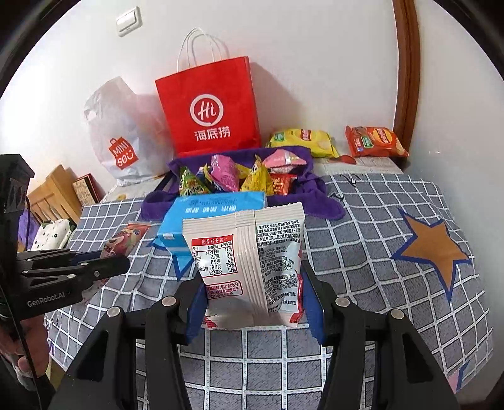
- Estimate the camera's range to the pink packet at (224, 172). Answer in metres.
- about 0.355 metres
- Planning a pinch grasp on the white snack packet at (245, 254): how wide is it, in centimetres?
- about 5.3 centimetres
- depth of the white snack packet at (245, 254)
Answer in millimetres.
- about 93 millimetres
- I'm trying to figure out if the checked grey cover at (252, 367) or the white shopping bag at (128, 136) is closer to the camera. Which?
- the checked grey cover
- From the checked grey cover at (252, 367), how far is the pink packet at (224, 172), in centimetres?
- about 31.5 centimetres
